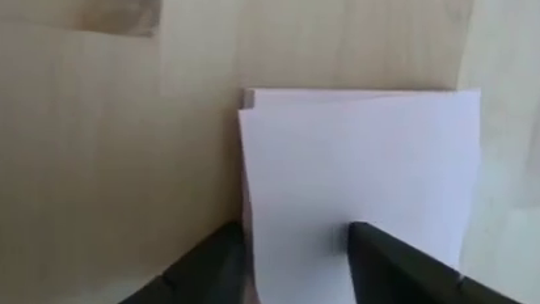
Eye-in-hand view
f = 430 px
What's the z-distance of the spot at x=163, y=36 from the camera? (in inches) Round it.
3 in

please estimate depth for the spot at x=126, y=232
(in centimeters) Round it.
9 cm

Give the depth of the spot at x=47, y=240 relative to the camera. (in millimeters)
78 mm

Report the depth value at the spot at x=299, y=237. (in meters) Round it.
0.10 m

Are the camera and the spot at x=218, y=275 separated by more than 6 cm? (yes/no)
yes

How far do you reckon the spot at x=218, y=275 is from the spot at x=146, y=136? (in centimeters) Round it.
3 cm

